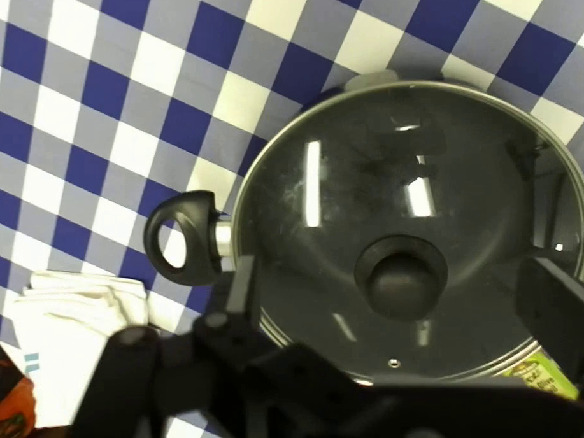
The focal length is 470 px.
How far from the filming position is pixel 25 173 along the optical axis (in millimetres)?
494

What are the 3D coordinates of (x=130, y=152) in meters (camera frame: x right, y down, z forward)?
(-0.157, -0.065, 0.459)

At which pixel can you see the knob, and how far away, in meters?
(406, 286), 0.288 meters

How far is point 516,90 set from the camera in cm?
37.2

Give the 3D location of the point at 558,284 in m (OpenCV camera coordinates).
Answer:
(0.078, 0.019, 0.136)

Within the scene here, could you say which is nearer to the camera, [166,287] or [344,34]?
[344,34]

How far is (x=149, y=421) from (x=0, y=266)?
0.559m

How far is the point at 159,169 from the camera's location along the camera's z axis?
0.461 meters

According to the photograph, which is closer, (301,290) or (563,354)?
(563,354)

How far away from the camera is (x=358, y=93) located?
11.48 inches

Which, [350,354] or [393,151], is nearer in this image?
[393,151]

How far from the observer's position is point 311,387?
87 mm

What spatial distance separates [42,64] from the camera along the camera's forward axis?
43.9cm

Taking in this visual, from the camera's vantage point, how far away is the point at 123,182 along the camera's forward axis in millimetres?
475

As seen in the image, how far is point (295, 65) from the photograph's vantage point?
1.290ft

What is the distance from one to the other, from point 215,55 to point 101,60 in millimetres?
109

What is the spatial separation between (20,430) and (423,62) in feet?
5.500

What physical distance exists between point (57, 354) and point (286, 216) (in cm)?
37.9
